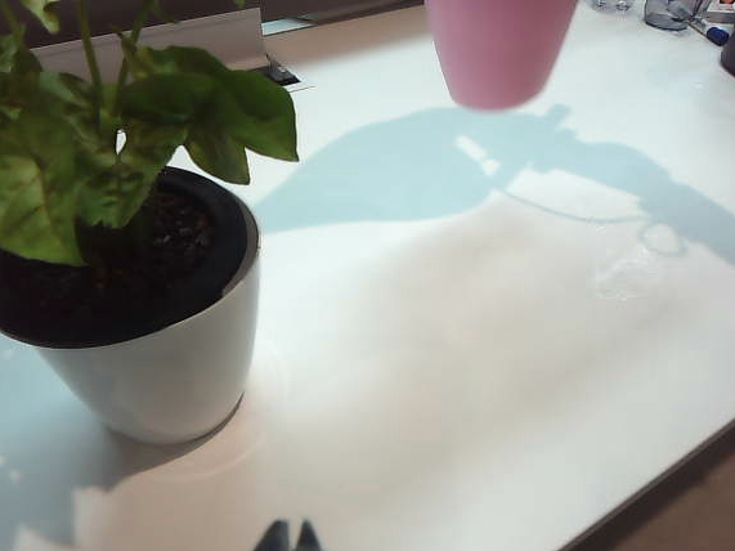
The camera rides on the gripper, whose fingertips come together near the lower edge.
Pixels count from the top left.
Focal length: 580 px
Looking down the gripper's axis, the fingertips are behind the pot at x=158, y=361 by 16.4 centimetres.
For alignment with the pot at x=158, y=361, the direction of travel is left.
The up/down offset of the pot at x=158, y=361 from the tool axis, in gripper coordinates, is 7.5 centimetres down.
